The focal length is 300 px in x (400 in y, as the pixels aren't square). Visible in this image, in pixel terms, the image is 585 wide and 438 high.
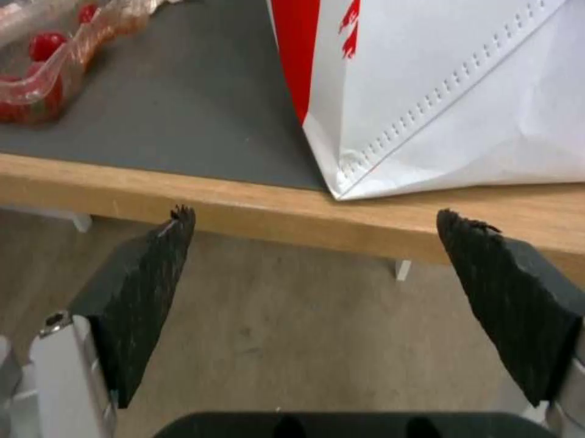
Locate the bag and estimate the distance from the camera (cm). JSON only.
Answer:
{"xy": [457, 90], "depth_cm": 18.1}

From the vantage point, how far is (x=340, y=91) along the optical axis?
180 mm

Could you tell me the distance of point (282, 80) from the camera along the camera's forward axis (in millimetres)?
300

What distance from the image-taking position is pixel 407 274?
1.13 m

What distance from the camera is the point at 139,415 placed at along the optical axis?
0.82m

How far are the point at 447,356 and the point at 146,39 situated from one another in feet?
3.36

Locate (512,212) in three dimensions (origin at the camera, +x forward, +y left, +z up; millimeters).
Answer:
(217, -163, 2)

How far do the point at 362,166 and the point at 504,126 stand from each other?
0.10 m

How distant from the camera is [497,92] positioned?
0.18 metres

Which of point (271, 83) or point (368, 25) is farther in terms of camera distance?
point (271, 83)

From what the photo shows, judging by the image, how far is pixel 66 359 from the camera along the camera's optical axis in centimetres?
6.3

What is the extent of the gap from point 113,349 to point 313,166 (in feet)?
0.57

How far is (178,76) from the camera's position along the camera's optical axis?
0.30 meters

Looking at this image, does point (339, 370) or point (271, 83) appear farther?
point (339, 370)

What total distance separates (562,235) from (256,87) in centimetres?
26.3

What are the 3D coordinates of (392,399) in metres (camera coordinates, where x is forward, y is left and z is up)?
(0.860, -0.292, -0.403)

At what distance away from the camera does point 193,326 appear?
3.198 ft

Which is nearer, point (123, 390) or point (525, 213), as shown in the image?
point (123, 390)
